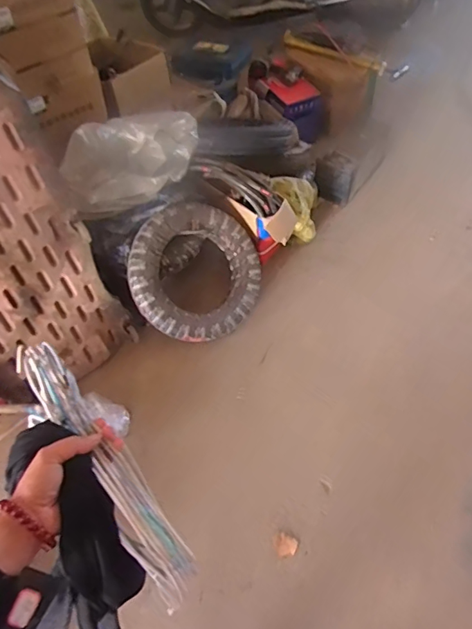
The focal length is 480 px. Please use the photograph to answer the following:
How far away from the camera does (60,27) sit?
4.200ft

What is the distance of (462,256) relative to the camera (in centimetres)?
197.9

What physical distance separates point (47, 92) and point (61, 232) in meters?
0.429

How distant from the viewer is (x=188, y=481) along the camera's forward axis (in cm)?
146.6

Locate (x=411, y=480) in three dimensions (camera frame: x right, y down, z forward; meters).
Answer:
(0.525, 0.496, 1.422)

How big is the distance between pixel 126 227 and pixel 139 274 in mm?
197

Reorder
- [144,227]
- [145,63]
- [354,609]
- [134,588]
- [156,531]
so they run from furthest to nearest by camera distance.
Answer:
[145,63]
[144,227]
[354,609]
[134,588]
[156,531]

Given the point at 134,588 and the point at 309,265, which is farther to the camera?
the point at 309,265

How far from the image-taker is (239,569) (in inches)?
50.92

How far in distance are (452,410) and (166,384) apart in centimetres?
97.2

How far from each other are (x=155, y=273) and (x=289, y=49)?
1530 millimetres

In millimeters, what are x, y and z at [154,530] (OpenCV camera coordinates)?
(-83, 222, 489)

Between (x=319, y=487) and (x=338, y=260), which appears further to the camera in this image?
(x=338, y=260)

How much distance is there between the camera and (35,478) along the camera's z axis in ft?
1.565

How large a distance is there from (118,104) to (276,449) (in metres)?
1.520

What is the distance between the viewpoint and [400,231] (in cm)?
207.9

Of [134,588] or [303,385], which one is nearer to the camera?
[134,588]

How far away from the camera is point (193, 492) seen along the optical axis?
1439mm

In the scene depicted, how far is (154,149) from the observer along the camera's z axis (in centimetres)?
164.1

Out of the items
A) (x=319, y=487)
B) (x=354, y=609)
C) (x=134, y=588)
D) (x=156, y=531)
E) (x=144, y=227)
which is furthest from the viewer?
(x=144, y=227)

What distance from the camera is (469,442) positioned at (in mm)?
1486

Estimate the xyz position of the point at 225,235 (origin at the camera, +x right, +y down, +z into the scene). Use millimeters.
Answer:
(-39, -286, 1732)

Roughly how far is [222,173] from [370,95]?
107.3 cm
